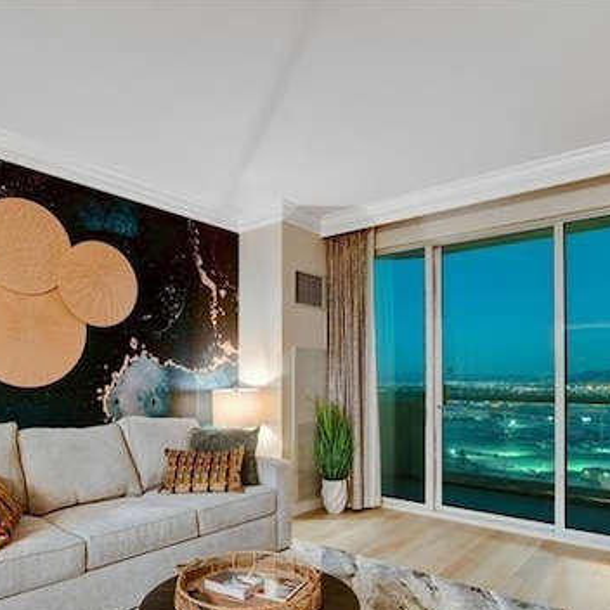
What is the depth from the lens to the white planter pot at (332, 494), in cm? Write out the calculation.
Opposite edges: (334, 479), (334, 515)
True size across the line of sight ≈ 31.6 cm
Size in pixels = 515 - 479 = 36 px
Focal length ≈ 520 px
Distance = focal length · true size / size in pixels = 520 · 31.6 / 36 = 456.4 cm
